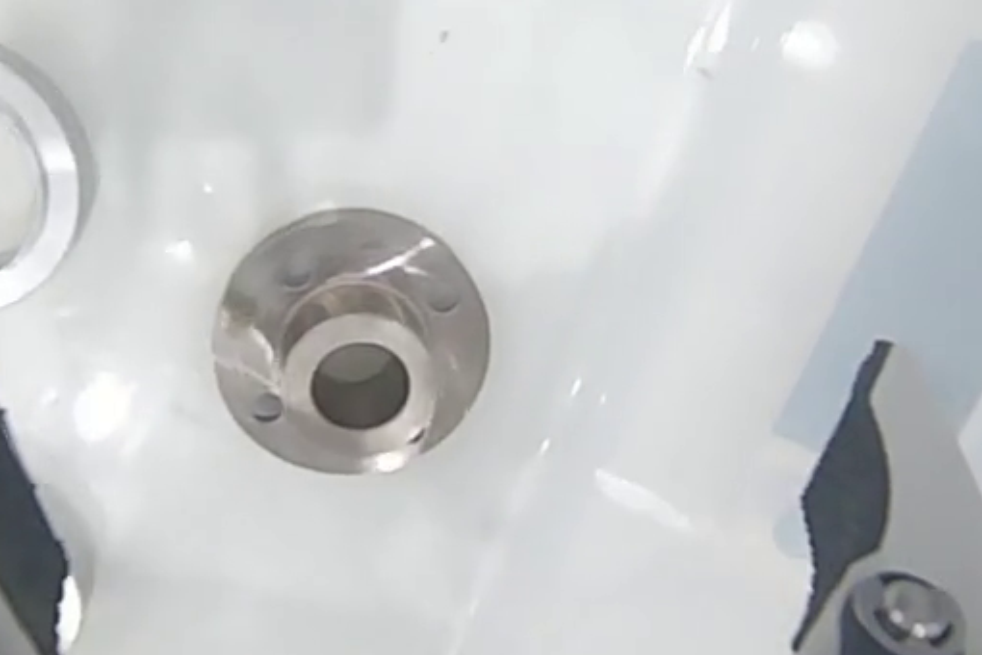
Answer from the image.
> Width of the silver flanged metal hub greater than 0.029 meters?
yes
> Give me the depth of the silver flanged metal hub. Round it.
0.19 meters from the camera.
